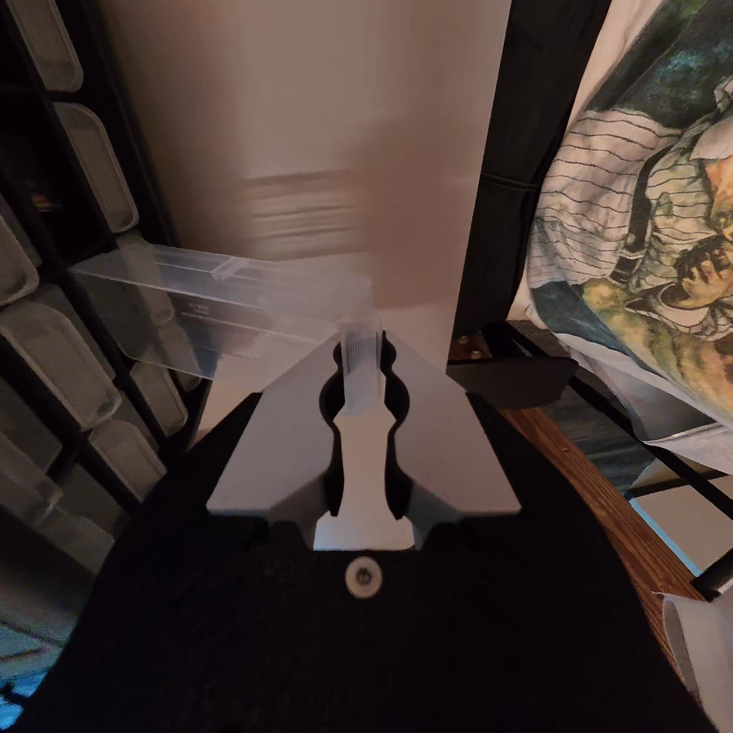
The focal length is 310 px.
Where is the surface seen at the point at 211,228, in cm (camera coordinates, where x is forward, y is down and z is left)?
(23.0, -10.4, 11.6)

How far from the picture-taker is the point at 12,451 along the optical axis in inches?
3.63

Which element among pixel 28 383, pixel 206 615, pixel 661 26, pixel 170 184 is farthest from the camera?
pixel 661 26

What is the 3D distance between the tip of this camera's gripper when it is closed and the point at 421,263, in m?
0.157

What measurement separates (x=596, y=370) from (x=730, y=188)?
475 mm

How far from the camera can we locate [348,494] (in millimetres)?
489

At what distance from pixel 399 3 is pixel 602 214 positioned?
21.6cm

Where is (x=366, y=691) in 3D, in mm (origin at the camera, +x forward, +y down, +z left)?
(39, 41, 0)

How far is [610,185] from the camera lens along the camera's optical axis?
0.832 ft

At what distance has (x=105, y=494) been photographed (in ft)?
0.479

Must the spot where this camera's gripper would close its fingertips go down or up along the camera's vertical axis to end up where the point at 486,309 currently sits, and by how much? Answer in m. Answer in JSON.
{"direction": "up", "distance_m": 0.061}

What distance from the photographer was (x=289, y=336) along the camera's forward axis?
0.170m

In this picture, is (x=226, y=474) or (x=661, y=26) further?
(x=661, y=26)

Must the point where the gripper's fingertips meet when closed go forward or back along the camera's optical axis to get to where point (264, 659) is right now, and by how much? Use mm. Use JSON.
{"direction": "back", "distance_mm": 111}

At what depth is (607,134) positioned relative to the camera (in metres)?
0.250

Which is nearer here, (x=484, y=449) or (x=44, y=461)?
(x=484, y=449)

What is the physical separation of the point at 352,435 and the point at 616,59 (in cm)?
43.5

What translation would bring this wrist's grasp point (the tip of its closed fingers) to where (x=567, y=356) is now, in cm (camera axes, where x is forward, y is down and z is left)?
(111.3, -2.9, -82.7)

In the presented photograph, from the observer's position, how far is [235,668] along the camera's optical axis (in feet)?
0.134

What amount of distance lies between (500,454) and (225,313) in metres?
0.152

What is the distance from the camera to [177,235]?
0.228 metres

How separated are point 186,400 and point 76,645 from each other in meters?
0.215

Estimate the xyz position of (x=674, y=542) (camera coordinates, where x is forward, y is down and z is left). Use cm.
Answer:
(211.5, 120.9, -212.0)

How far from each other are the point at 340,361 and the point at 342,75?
0.196 metres

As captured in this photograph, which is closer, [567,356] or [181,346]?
[181,346]

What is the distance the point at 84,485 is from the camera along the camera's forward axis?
13.4cm

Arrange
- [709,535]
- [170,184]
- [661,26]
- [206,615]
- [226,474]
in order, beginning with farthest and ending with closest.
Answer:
[709,535], [661,26], [170,184], [226,474], [206,615]
